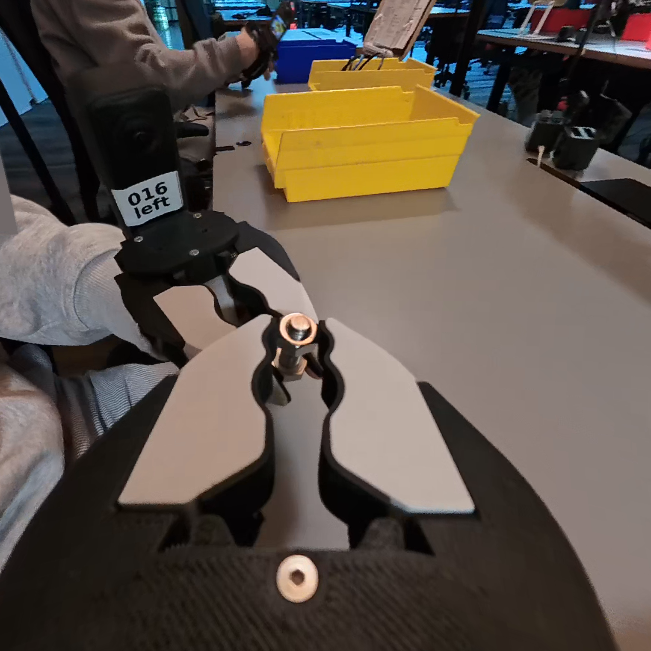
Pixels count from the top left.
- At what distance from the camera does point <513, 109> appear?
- 315.5 cm
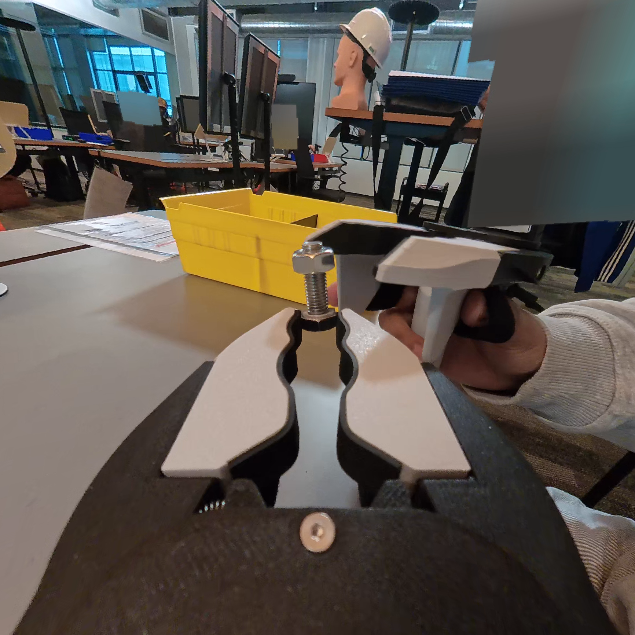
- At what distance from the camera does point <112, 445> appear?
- 19.5 cm
